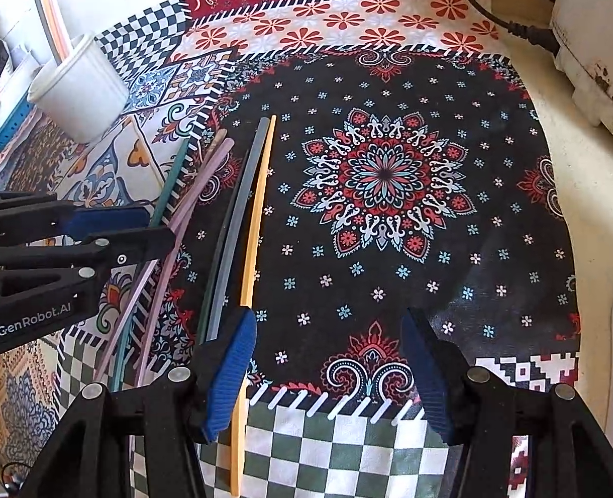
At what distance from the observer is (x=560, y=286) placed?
0.417 feet

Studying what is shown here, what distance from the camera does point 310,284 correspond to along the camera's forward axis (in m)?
0.160

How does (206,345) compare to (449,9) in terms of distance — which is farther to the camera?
(449,9)

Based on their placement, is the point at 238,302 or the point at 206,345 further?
the point at 238,302

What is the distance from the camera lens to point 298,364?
0.479 feet

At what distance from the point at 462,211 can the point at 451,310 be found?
0.055 metres

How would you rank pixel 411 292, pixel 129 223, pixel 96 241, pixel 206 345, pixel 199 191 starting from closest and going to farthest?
pixel 206 345, pixel 96 241, pixel 411 292, pixel 129 223, pixel 199 191

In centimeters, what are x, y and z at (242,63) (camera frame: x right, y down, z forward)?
(-6.0, -16.7, 24.1)

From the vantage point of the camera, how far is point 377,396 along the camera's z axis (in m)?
0.132

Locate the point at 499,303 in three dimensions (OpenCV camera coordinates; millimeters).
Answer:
(97, 29, 134)

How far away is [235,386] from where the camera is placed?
91mm

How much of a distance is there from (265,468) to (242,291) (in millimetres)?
96

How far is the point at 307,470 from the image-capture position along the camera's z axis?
0.411ft

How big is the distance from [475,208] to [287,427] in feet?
0.502

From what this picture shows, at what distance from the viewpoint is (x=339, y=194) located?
0.174 meters

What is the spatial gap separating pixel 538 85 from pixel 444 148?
0.127 metres

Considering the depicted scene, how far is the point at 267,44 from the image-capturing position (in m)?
0.244

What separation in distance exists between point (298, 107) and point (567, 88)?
23.6 cm

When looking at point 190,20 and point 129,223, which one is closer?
point 129,223

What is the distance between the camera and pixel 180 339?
16.3cm

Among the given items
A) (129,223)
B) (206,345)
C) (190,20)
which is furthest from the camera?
(190,20)

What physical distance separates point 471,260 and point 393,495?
12.7 centimetres

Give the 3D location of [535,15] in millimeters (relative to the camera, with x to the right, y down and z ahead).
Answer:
(236, -244, 185)
